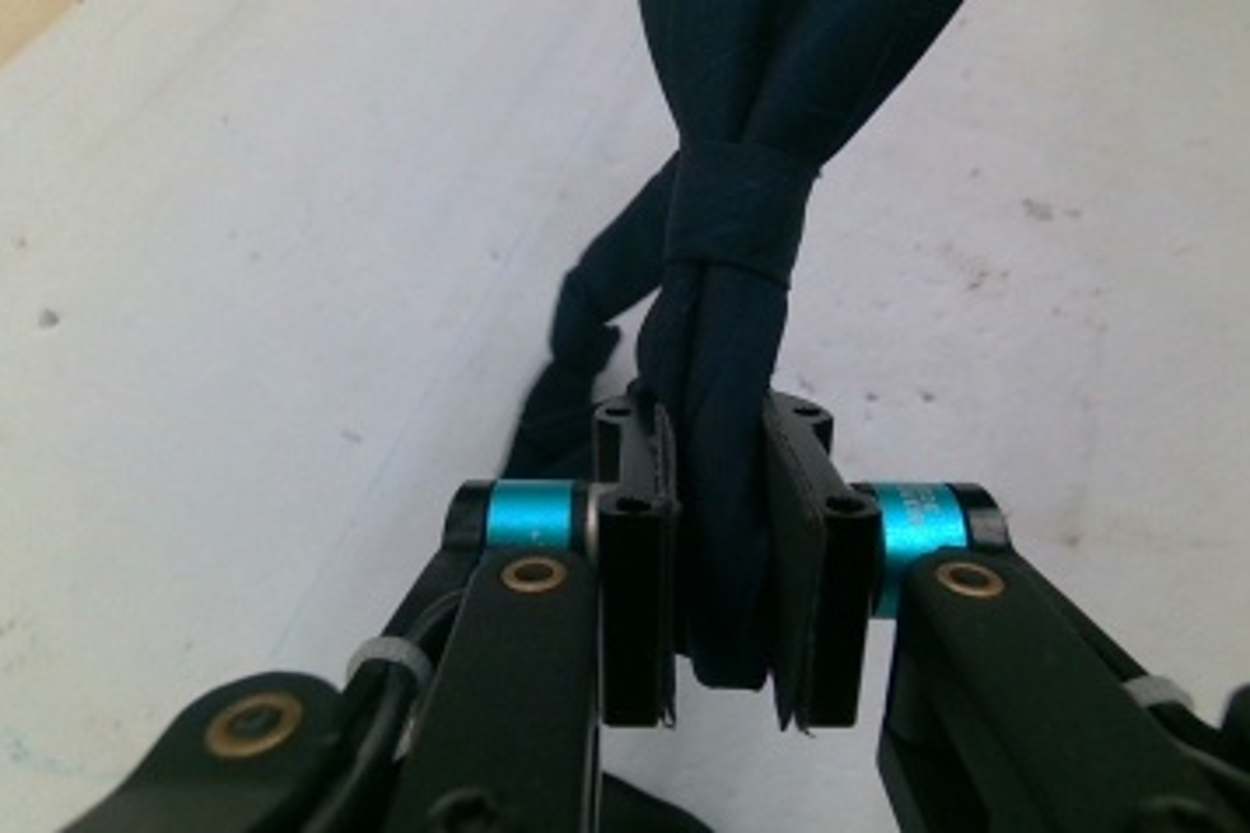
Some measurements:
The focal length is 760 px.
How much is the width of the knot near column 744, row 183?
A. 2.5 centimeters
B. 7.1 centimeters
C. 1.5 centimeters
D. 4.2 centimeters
C
